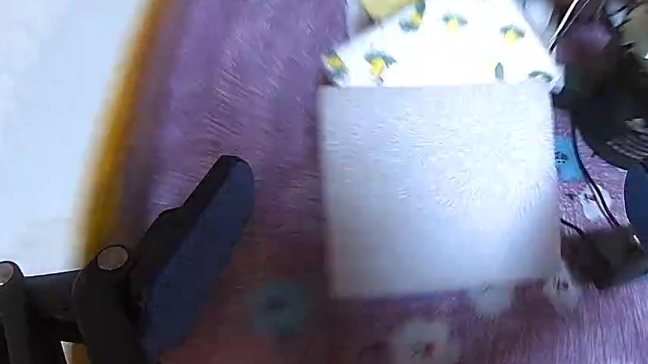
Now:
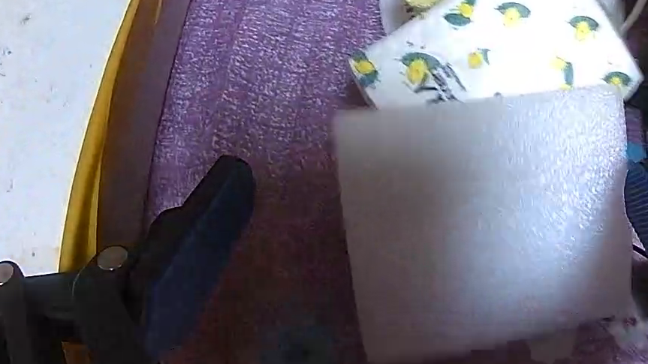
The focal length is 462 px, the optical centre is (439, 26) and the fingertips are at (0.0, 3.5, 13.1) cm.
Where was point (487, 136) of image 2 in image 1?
[431, 115]
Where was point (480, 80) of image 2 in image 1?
[427, 75]
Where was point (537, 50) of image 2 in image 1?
[473, 53]
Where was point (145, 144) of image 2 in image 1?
[146, 136]
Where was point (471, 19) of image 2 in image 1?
[419, 27]
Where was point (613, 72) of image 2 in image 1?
[536, 71]
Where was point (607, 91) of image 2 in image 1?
[534, 86]
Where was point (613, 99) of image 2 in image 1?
[539, 93]
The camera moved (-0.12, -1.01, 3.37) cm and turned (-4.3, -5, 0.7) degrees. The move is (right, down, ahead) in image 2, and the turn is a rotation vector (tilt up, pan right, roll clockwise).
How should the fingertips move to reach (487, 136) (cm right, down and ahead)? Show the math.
In image 1: (431, 115)
Lens distortion: small
With the camera's turn undone = (431, 115) rotated by (4.3, 5, -0.7) degrees = (472, 79)
Parallax in y = 79 − 136 = -57 px
Pixels from centre = 79 − 26 = 53 px
Depth = (focal length × move down − pixels from centre × move ahead) ÷ parallax = (462 × (-1.01) − 53 × 3.37) ÷ (-57) = (-466.62 − 178.61) ÷ (-57) = -645.23 ÷ (-57) = 11.3 cm
Right of the camera = (x − centre x) × depth ÷ focal length = (487 − 439) × 11.3 ÷ 462 = 1.2 cm
Down from the camera = (y − centre y) × depth ÷ focal length = (136 − 26) × 11.3 ÷ 462 = 2.7 cm
From the fingertips = (right, down, depth) − fingertips = (1.2, 2.7, 11.3) − (0.0, 3.5, 13.1) = (1.2, -0.8, -1.8) cm
Would the fingertips close on that exact spot? maybe
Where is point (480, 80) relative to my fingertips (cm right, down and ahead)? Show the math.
In image 1: (427, 75)
Lens distortion: small
With the camera's turn undone = (427, 75) rotated by (4.3, 5, -0.7) degrees = (468, 40)
Parallax in y = 40 − 80 = -40 px
Pixels from centre = 40 − 26 = 14 px
Depth = (focal length × move down − pixels from centre × move ahead) ÷ parallax = (462 × (-1.01) − 14 × 3.37) ÷ (-40) = (-466.62 − 47.18) ÷ (-40) = -513.8 ÷ (-40) = 12.8 cm
Right of the camera = (x − centre x) × depth ÷ focal length = (480 − 439) × 12.8 ÷ 462 = 1.1 cm
Down from the camera = (y − centre y) × depth ÷ focal length = (80 − 26) × 12.8 ÷ 462 = 1.5 cm
From the fingertips = (right, down, depth) − fingertips = (1.1, 1.5, 12.8) − (0.0, 3.5, 13.1) = (1.1, -2.0, -0.3) cm
Would the fingertips close on that exact spot? no
